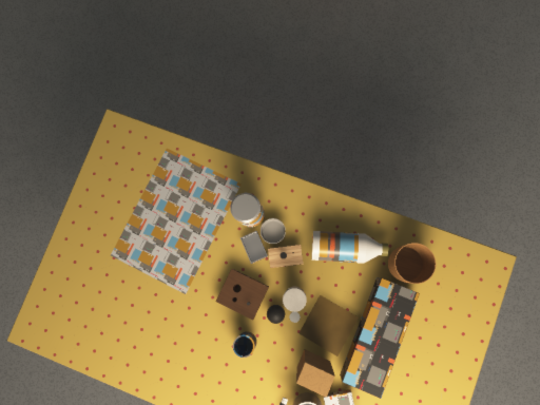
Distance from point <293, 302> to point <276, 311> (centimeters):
6.2 cm
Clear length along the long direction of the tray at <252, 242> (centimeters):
6.2 cm
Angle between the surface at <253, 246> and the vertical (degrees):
90 deg
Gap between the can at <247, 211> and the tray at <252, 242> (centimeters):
1.2 cm
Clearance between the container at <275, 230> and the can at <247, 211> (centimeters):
0.8 cm
